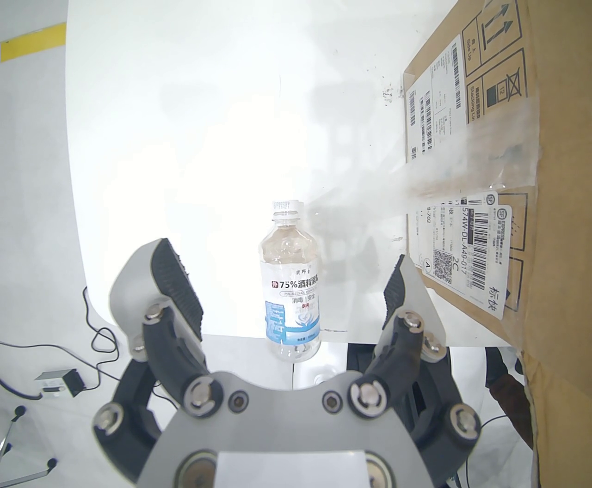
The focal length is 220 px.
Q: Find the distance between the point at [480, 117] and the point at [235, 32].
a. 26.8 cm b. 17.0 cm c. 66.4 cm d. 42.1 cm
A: a
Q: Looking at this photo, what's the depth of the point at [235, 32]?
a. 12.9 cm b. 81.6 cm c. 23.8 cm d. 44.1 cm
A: c
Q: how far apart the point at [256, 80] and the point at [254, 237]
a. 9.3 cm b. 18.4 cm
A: b
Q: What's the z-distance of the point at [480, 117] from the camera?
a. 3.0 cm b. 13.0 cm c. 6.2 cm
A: b
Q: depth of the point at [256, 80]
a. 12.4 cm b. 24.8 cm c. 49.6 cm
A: b
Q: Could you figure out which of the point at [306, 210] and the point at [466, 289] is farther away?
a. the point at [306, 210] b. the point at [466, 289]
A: a
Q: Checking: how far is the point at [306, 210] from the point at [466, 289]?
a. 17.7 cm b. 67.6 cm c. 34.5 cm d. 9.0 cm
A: a
